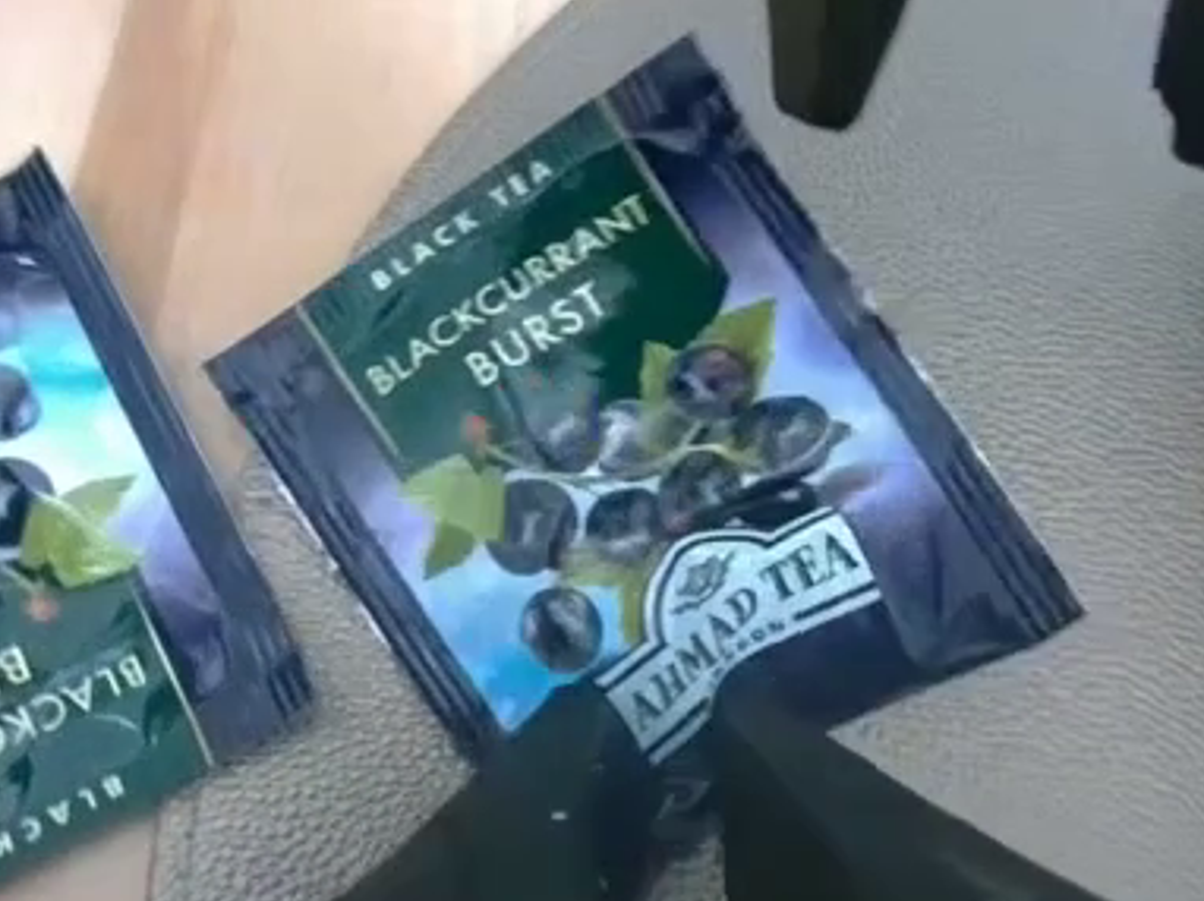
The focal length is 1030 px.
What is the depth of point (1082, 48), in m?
0.132
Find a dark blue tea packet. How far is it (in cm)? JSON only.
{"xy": [635, 461], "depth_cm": 10.7}
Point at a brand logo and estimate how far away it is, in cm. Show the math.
Pixel: (654, 707)
Endpoints: (609, 699), (843, 523)
Apparent size = √((843 - 609)² + (699 - 523)²) = 293 px
True size ≈ 3.1 cm
Distance from the camera = focal length × true size / apparent size = 1030 × 3.1 / 293 = 10.9 cm
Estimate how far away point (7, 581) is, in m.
0.096
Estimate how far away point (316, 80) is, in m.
0.118
